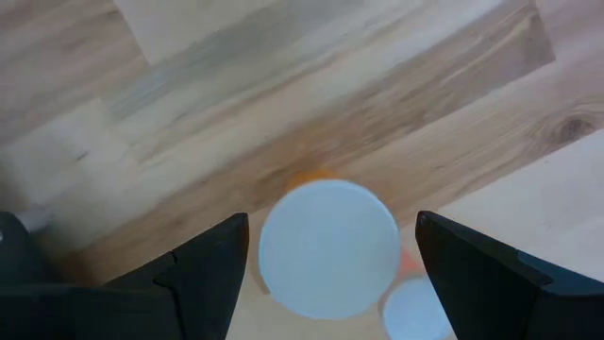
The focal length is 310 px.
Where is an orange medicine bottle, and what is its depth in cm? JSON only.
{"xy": [328, 247], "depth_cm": 9.4}
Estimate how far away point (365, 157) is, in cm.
15.7
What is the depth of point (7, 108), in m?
0.148
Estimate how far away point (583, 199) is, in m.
0.164
